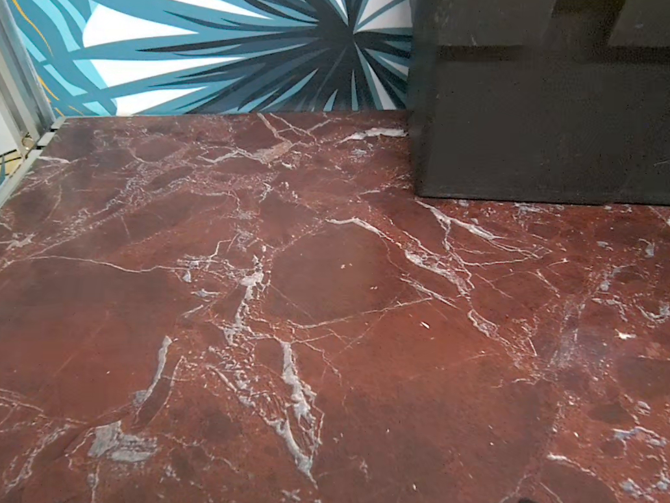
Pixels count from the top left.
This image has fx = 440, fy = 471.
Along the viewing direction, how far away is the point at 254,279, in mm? Approximately 260 mm.
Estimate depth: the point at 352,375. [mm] I'd say 219 mm.
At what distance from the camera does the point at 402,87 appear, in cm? Looks like 42.8 cm.
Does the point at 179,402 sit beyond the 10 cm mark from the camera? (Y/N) Y
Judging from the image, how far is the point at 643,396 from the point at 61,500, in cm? Close to 26.6 cm.
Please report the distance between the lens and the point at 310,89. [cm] Its depth is about 42.5 cm.
